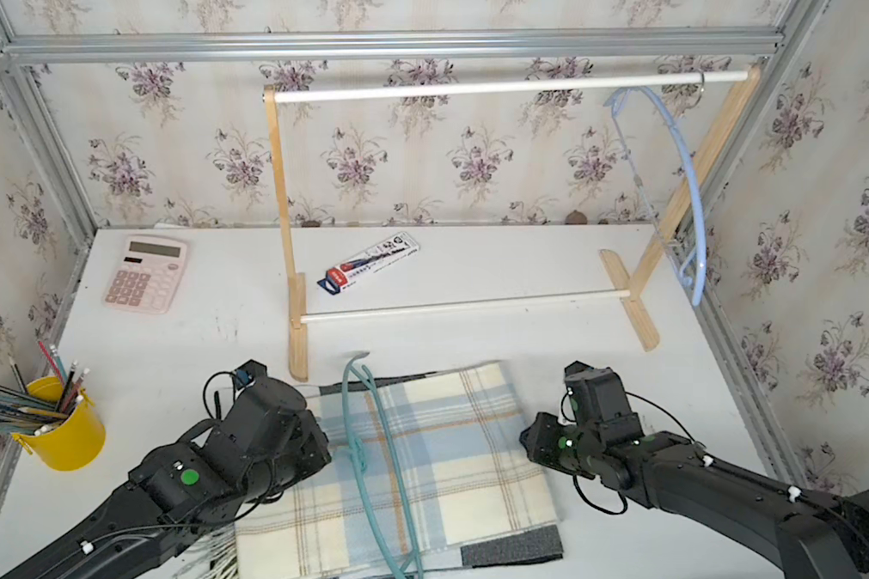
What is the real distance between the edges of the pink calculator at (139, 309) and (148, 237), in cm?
14.3
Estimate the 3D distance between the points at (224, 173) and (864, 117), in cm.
100.1
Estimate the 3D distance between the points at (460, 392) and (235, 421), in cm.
46.6
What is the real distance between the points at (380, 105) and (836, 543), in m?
0.87
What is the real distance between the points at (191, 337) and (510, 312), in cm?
55.9
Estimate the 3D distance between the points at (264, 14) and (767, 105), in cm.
83.0
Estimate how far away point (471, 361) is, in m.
1.04
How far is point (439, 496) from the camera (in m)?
0.87
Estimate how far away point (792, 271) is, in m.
1.00
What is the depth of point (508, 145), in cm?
115.0
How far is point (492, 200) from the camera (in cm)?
123.7
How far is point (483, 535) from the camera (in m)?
0.84
